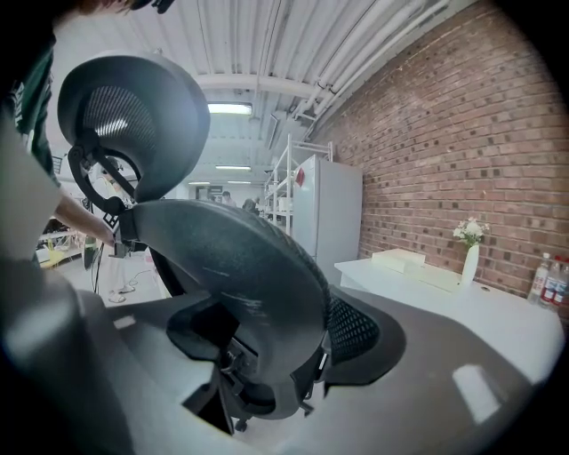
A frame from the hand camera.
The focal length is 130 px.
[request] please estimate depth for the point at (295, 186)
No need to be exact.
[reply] 147 centimetres
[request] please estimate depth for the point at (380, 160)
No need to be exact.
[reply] 102 centimetres
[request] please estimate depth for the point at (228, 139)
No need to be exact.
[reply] 318 centimetres
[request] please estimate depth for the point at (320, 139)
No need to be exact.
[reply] 209 centimetres
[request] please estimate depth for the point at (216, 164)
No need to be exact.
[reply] 460 centimetres
